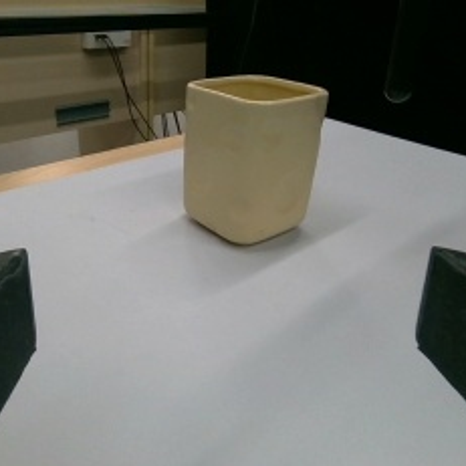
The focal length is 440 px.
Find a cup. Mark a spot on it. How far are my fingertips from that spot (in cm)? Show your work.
Where the fingertips would meet: pixel (215, 271), depth ≈ 11.4 cm
Cup: pixel (257, 115), depth ≈ 27.8 cm
Forward = object depth − fingertip depth = 27.8 − 11.4 = 16.4 cm
Right of the fingertips ≈ 4.0 cm
Down from the fingertips ≈ -8.8 cm
Distance = √(forward² + right² + down²) = √(16.4² + 4.0² + (-8.8)²) = 19.0 cm
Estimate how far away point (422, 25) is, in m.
0.250
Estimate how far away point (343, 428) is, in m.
0.198
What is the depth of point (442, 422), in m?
0.201
